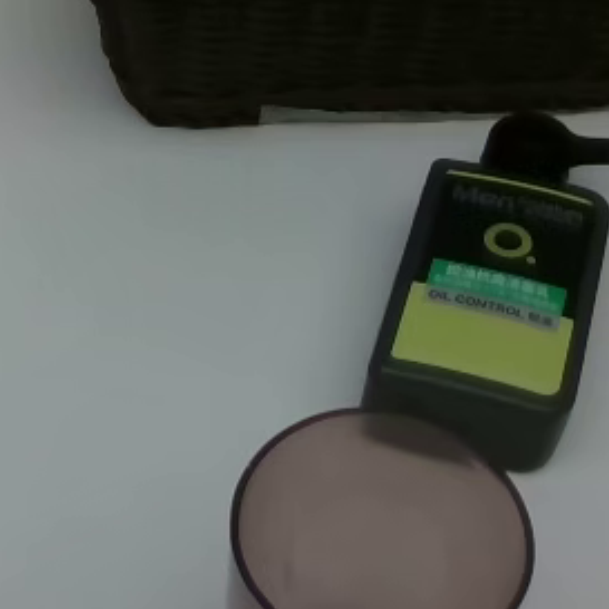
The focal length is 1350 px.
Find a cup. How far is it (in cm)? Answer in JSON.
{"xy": [382, 540], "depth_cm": 36.0}
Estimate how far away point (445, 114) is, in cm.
54.2
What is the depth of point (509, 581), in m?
0.307
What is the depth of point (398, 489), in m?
0.343
